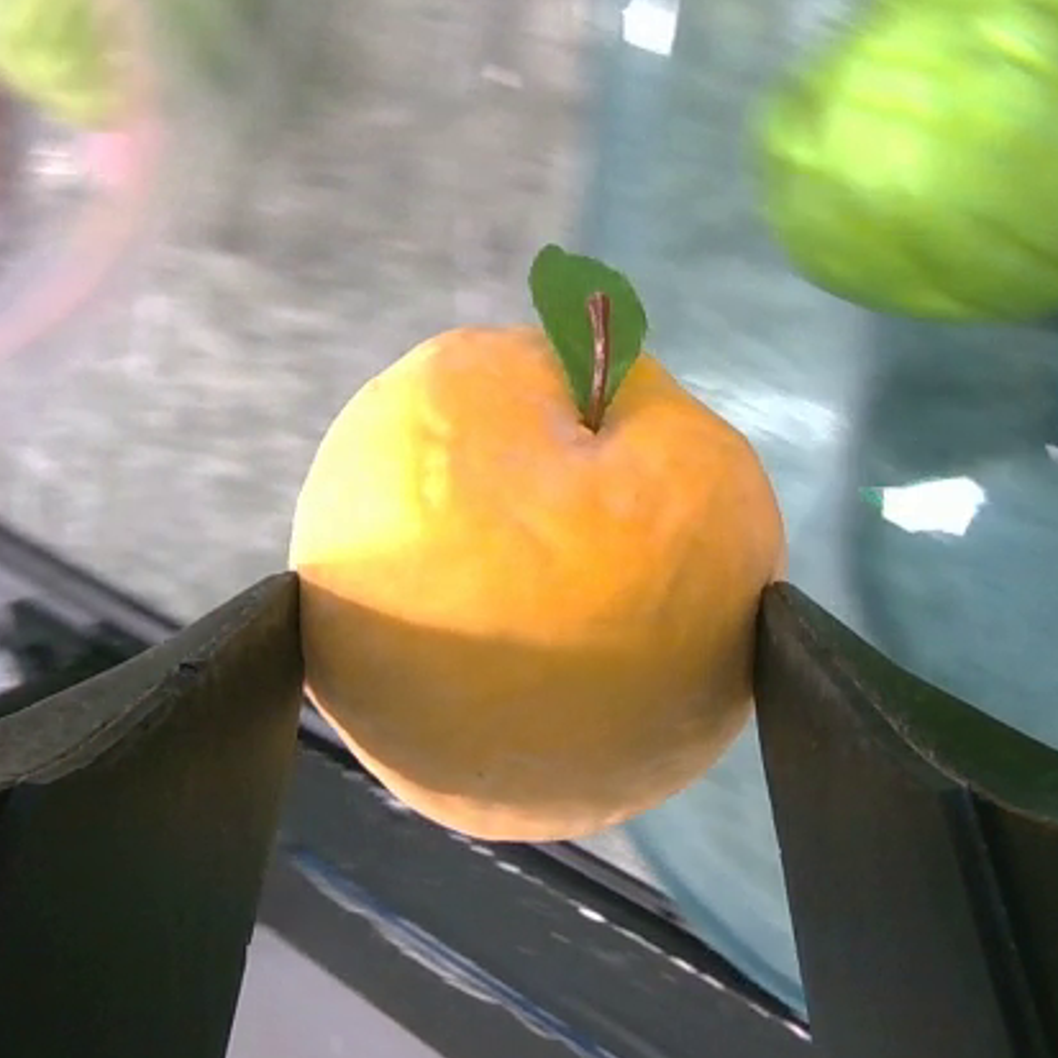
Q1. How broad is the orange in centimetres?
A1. 6.9 cm

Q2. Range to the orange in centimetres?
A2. 12.5 cm

